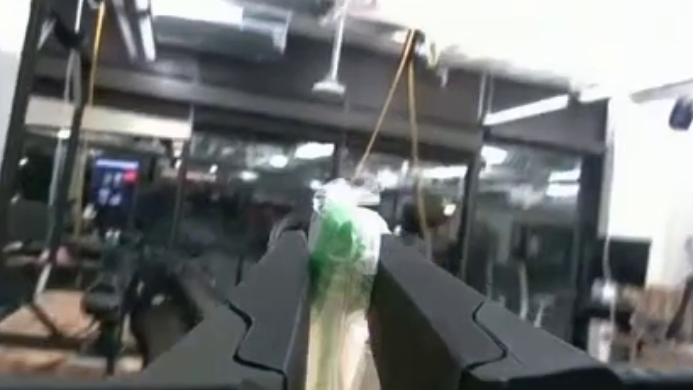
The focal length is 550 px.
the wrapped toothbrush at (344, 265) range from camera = 0.1 m
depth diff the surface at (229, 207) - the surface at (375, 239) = 4.6 m
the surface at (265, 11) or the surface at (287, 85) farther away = the surface at (287, 85)
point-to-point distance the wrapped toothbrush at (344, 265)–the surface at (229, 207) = 4.8 m
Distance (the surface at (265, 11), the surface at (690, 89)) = 3.4 m
